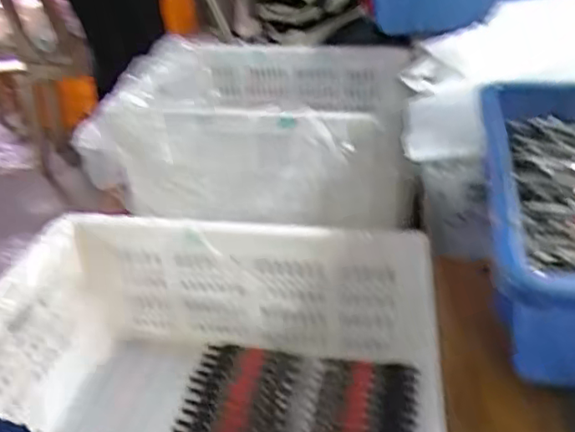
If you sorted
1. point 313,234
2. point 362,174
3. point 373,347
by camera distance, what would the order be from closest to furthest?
1. point 313,234
2. point 373,347
3. point 362,174

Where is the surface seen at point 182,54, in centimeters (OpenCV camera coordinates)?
(-18.2, -28.0, 100.9)

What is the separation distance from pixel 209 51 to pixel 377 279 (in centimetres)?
61.8

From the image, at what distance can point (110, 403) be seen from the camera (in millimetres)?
712

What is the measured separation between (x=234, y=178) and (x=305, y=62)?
29.3cm

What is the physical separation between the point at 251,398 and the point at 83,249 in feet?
0.936

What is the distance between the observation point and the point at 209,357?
77.3cm

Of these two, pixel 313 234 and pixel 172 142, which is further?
pixel 172 142

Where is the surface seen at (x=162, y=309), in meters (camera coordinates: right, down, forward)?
(-0.169, 0.126, 0.787)

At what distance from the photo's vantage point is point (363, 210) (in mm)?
912

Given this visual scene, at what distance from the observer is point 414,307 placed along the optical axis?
70.5 centimetres

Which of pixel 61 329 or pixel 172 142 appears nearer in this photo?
pixel 61 329

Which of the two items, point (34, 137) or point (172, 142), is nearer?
point (172, 142)

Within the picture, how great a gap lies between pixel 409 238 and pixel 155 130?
461mm

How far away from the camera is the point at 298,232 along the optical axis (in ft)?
2.177

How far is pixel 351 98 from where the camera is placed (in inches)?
43.61

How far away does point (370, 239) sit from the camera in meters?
0.642

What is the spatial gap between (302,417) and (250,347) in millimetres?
129

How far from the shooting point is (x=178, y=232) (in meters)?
0.693

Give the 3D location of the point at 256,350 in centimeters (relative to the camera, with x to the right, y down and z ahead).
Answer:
(-4.0, 17.6, 76.3)

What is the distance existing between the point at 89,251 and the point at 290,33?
0.678 meters

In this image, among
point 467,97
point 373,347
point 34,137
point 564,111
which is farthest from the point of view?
point 34,137

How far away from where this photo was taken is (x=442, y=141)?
54.7 cm
